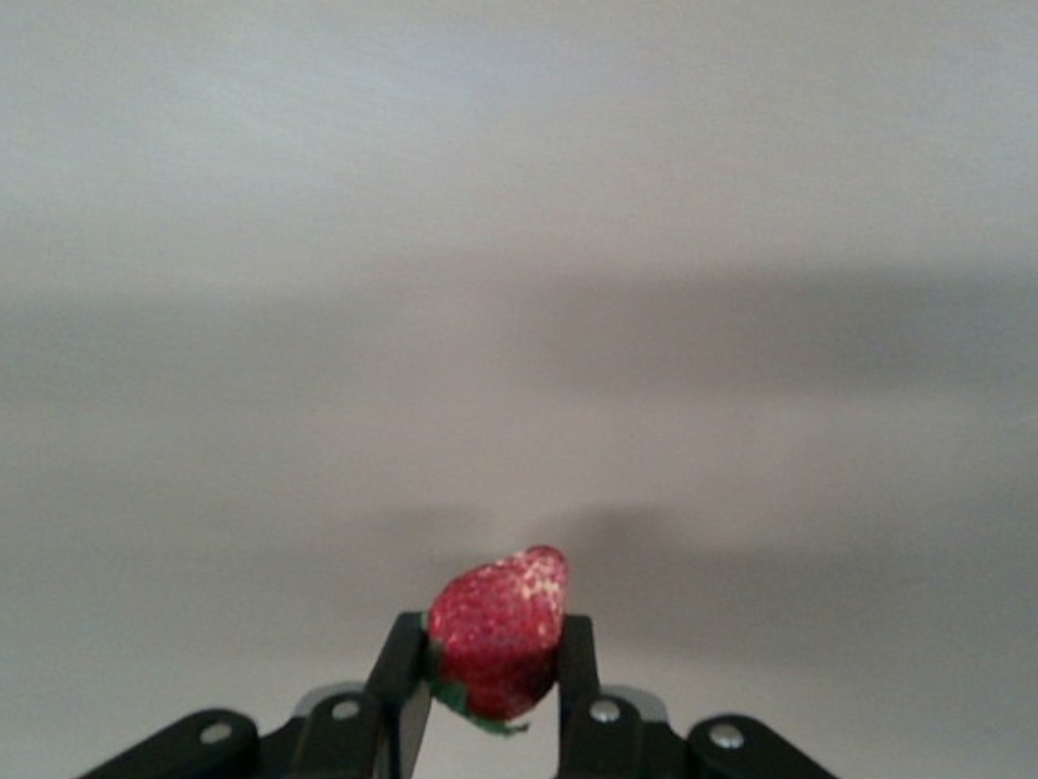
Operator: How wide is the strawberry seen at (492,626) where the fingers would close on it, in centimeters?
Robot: 2.6 centimeters
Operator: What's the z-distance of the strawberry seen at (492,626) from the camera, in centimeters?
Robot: 13.3 centimeters
